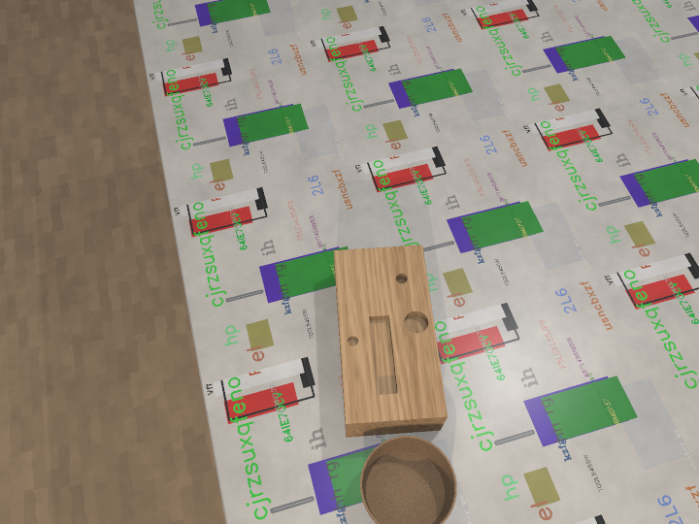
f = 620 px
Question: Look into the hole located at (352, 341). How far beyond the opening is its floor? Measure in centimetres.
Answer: 0.7 cm

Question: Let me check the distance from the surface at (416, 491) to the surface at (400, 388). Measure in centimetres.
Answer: 11.8 cm

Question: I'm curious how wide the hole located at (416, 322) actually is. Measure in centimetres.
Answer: 2.8 cm

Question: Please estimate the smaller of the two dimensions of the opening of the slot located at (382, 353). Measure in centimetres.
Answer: 2.4 cm

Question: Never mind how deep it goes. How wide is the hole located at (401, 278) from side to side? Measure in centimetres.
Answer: 1.4 cm

